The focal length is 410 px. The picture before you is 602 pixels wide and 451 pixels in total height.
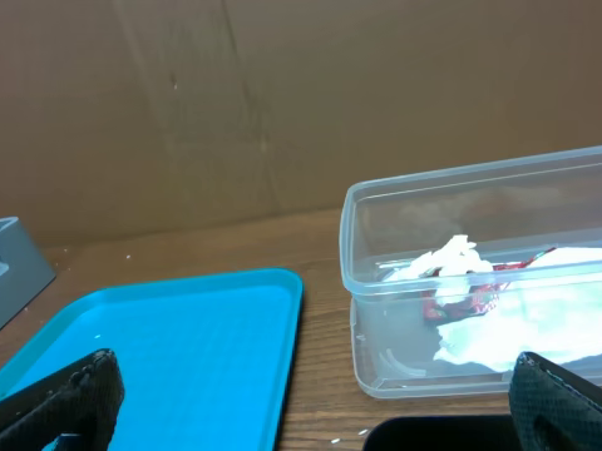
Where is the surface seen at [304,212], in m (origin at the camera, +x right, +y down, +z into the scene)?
(0.005, -0.021, 0.658)

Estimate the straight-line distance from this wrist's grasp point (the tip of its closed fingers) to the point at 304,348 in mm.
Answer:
293

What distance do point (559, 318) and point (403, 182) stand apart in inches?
7.41

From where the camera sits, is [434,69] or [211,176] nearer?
[434,69]

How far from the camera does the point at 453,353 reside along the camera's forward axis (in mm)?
290

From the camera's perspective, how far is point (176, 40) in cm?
55.9

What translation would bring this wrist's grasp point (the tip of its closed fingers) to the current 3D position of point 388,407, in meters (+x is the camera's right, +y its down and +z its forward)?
(0.062, 0.101, 0.205)

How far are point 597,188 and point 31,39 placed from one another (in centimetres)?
74.2

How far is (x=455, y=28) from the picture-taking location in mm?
502

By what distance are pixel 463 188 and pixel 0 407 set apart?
1.329ft

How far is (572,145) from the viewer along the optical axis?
55.0cm

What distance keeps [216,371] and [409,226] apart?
243mm

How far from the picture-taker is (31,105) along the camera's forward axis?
25.13 inches

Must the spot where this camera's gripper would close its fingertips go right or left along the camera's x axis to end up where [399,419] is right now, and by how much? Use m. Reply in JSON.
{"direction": "right", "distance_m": 0.056}

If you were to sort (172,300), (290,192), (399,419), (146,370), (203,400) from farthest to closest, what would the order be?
(290,192)
(172,300)
(146,370)
(203,400)
(399,419)

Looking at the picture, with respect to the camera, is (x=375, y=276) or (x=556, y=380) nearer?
(x=556, y=380)

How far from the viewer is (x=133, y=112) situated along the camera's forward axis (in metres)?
0.62

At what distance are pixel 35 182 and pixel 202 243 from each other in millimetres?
327

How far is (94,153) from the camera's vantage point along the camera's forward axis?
66.2 cm

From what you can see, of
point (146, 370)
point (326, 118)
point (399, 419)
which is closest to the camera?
point (399, 419)

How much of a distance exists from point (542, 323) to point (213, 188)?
511mm

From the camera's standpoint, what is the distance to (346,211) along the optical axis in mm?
372

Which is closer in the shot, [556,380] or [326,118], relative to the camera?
[556,380]

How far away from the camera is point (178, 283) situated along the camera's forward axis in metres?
0.50

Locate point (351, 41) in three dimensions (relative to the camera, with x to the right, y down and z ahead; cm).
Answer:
(6.7, -24.0, 52.8)

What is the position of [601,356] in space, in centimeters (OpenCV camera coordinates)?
(20.6, 9.0, 27.0)

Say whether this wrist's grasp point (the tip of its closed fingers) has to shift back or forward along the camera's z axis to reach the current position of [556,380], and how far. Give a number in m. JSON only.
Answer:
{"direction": "back", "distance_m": 0.018}
